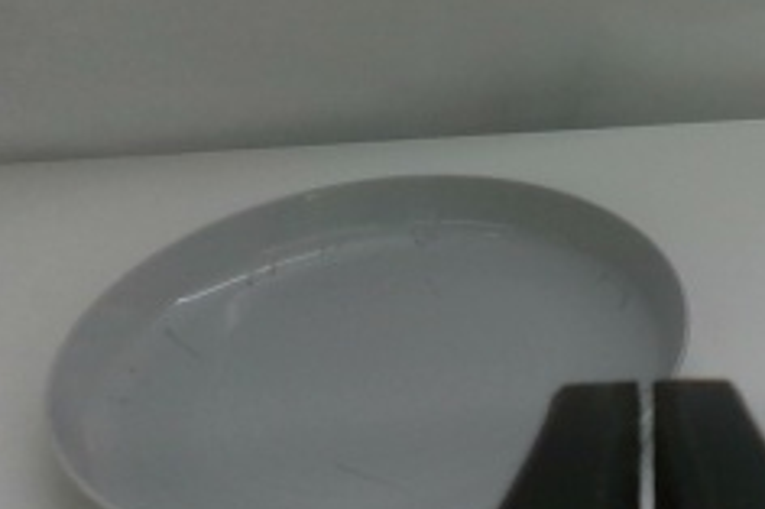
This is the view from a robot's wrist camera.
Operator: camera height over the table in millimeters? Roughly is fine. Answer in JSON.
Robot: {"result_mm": 255}
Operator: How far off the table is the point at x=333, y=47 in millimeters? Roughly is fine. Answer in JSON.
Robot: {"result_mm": 42}
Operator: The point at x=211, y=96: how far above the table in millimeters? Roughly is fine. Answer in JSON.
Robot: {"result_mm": 25}
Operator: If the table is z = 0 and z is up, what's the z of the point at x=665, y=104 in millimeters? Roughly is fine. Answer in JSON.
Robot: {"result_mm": 0}
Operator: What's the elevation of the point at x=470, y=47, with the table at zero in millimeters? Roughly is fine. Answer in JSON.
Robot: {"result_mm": 37}
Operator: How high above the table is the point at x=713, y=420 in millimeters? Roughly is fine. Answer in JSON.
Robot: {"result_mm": 190}
